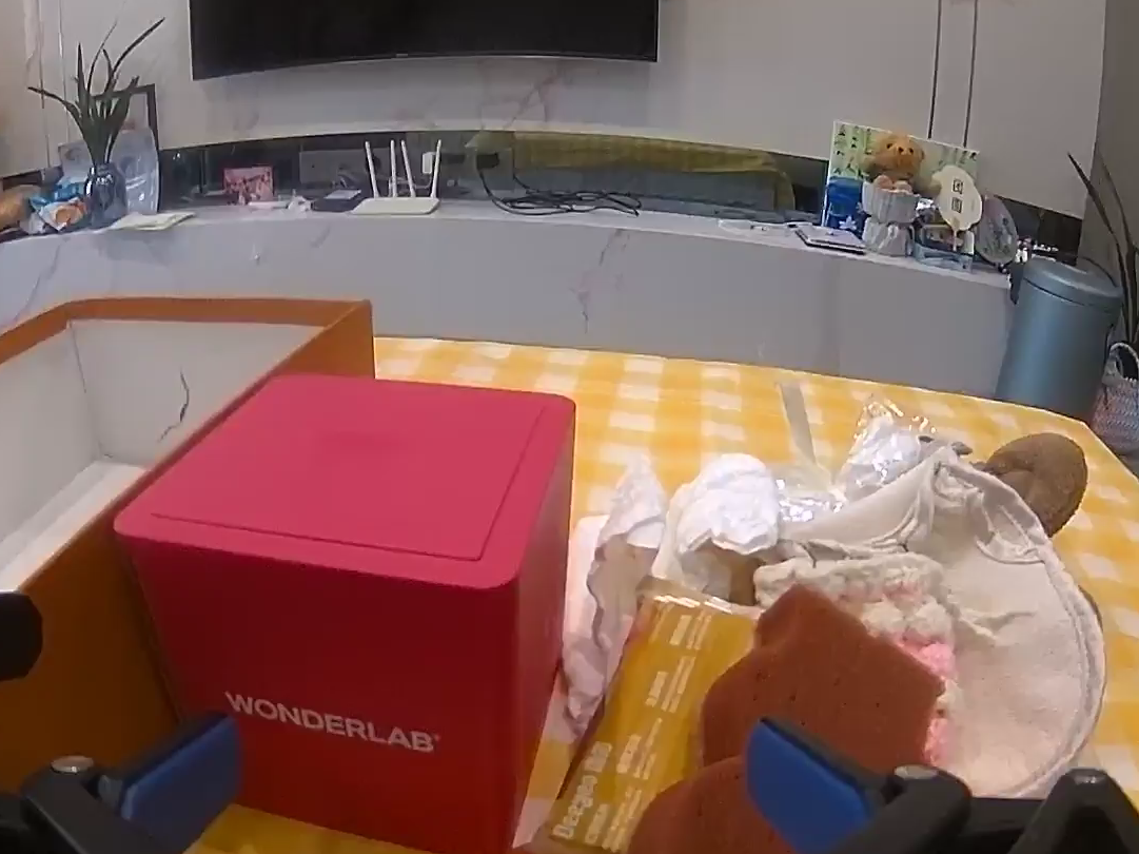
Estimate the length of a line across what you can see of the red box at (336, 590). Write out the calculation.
Actual size ≈ 15.7 cm
Edges: (318, 823), (354, 379)
Apparent size = √((354 − 318)² + (823 − 379)²) = 445 px
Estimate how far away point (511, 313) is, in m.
1.778
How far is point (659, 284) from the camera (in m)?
1.666
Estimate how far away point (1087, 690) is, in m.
0.235
